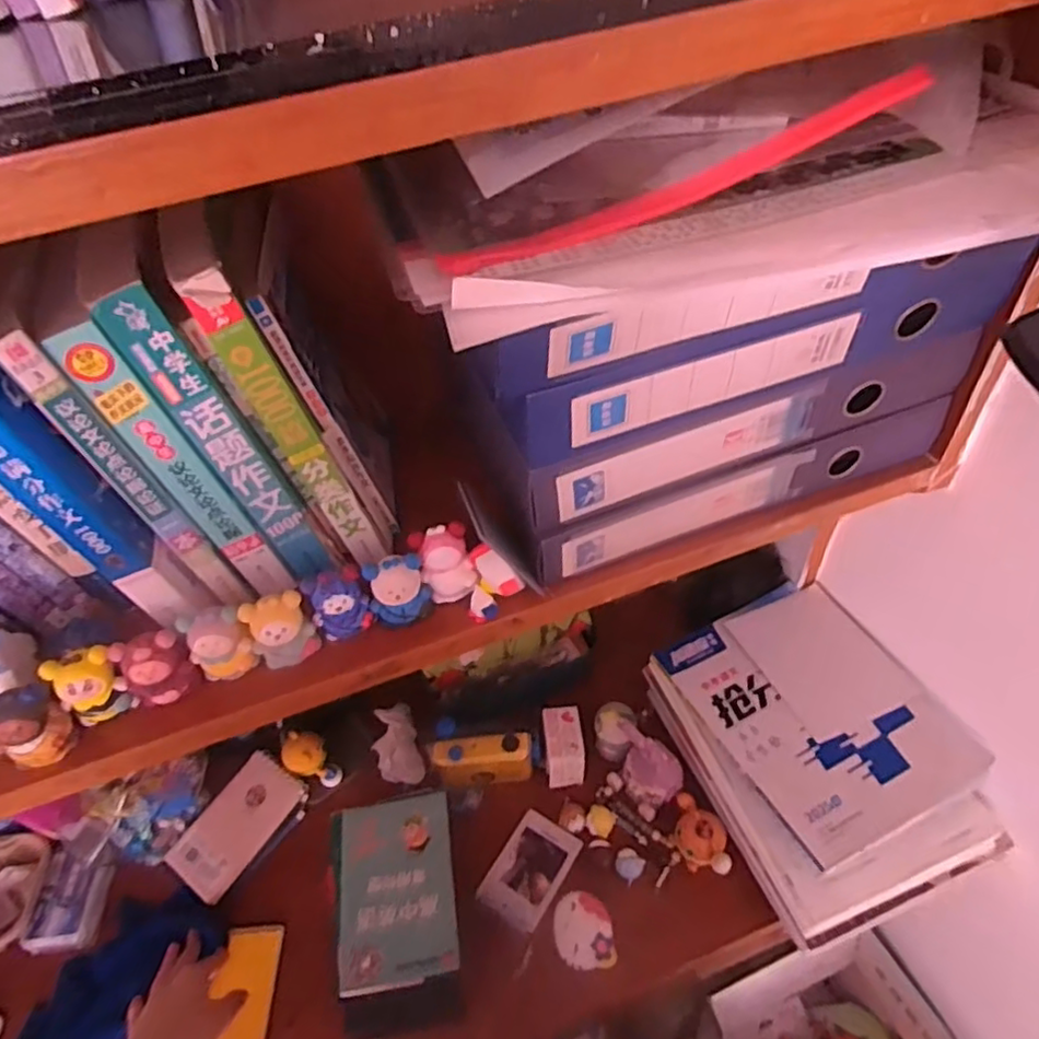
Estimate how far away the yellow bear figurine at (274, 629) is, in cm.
44.6
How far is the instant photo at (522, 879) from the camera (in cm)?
68.2
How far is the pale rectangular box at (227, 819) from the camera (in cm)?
71.5
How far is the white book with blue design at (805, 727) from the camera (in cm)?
67.2
